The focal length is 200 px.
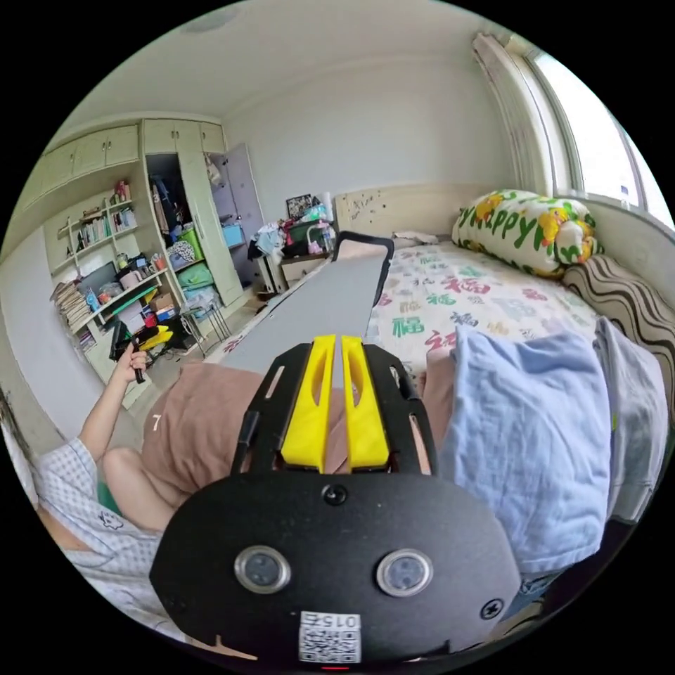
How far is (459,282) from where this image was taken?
811 millimetres

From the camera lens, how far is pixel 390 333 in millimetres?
597

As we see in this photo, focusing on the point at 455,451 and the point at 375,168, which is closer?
the point at 455,451

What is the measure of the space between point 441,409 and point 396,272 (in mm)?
1000

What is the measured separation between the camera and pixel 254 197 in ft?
7.39

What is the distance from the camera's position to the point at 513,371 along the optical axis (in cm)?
22.9

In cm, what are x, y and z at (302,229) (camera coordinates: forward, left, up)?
(202.7, 42.1, 128.8)

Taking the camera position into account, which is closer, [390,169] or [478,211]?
[478,211]

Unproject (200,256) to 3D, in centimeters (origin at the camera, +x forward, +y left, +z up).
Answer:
(204.8, 178.8, 110.2)

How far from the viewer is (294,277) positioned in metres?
2.18

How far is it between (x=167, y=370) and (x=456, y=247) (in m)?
3.21

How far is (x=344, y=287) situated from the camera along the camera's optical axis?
1.01 m

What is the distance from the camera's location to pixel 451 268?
98.9 centimetres

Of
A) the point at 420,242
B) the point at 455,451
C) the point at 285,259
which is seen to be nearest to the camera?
the point at 455,451

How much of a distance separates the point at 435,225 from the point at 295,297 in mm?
1852

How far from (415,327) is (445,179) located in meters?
2.18

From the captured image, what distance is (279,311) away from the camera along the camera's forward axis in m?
0.89

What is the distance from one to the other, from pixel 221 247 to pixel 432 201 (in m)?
2.73

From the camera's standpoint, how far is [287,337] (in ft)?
2.16

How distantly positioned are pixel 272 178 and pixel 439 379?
3.08 m

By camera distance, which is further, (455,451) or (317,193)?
(317,193)

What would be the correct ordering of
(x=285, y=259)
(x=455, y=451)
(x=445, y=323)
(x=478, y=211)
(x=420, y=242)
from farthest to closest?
(x=285, y=259)
(x=420, y=242)
(x=478, y=211)
(x=445, y=323)
(x=455, y=451)

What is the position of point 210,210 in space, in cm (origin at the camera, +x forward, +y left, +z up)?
(197.7, 173.2, 177.0)
